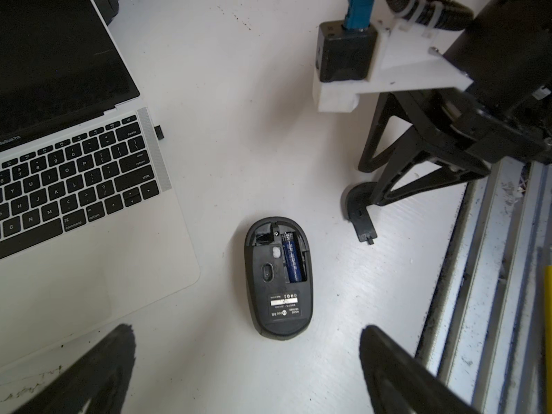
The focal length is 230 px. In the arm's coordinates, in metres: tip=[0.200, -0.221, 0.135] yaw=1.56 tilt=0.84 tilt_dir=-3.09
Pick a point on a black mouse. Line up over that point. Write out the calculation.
Black mouse: at (278, 279)
Where the gripper would land: (257, 319)
Offset right in the picture: about 0.018 m
Offset up in the picture: about 0.028 m
Picture right, in the arm's axes = (cos(yaw), sin(yaw)) = (cos(1.56), sin(1.56)) = (0.011, 1.000)
Picture up, in the arm's axes = (-sin(yaw), cos(yaw)) = (-1.000, 0.011)
Move = offset right * picture right + offset up * picture up = 0.018 * (0.011, 1.000) + 0.028 * (-1.000, 0.011) = (-0.028, 0.018) m
Goal = tip + move = (0.200, -0.221) + (-0.028, 0.018) = (0.172, -0.203) m
Distance to move = sqrt((-0.028)^2 + 0.018^2) = 0.033 m
Already lined up (within 0.02 m)? 0.033 >= 0.02, so no
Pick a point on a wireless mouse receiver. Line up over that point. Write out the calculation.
Wireless mouse receiver: at (159, 132)
Where the gripper would land: (257, 319)
Offset right in the picture: about -0.109 m
Offset up in the picture: about 0.181 m
Picture right, in the arm's axes = (cos(yaw), sin(yaw)) = (cos(1.56), sin(1.56)) = (0.011, 1.000)
Picture up, in the arm's axes = (-sin(yaw), cos(yaw)) = (-1.000, 0.011)
Move = offset right * picture right + offset up * picture up = -0.109 * (0.011, 1.000) + 0.181 * (-1.000, 0.011) = (-0.182, -0.107) m
Goal = tip + move = (0.200, -0.221) + (-0.182, -0.107) = (0.018, -0.328) m
Distance to move = sqrt((-0.182)^2 + (-0.107)^2) = 0.211 m
Already lined up (within 0.02 m)? 0.211 >= 0.02, so no
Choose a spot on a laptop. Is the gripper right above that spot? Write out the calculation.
Laptop: at (26, 179)
Where the gripper would land: (257, 319)
Offset right in the picture: about -0.248 m
Offset up in the picture: about 0.127 m
Picture right, in the arm's axes = (cos(yaw), sin(yaw)) = (cos(1.56), sin(1.56)) = (0.011, 1.000)
Picture up, in the arm's axes = (-sin(yaw), cos(yaw)) = (-1.000, 0.011)
Move = offset right * picture right + offset up * picture up = -0.248 * (0.011, 1.000) + 0.127 * (-1.000, 0.011) = (-0.130, -0.247) m
Goal = tip + move = (0.200, -0.221) + (-0.130, -0.247) = (0.070, -0.468) m
Distance to move = sqrt((-0.130)^2 + (-0.247)^2) = 0.279 m
Lined up (within 0.02 m)? 0.279 >= 0.02, so no
